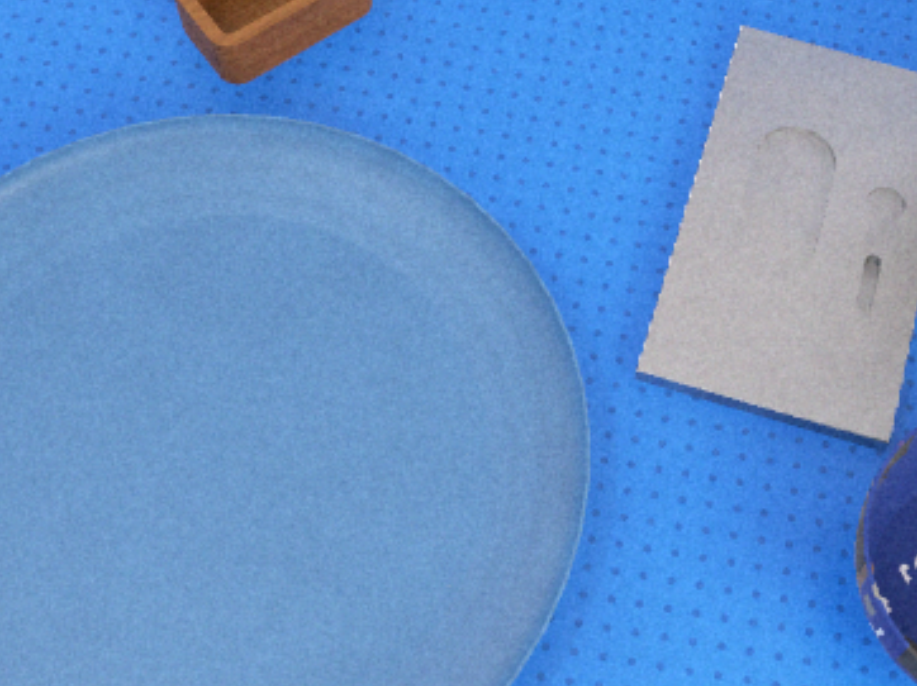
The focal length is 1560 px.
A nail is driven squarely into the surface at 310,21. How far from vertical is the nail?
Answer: 89°.
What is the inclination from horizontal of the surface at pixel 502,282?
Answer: 27°.
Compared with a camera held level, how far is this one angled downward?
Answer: 66°.
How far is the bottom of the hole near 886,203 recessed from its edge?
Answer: 3 mm.
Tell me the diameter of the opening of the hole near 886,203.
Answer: 15 mm.
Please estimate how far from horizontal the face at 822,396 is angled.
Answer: 0°.
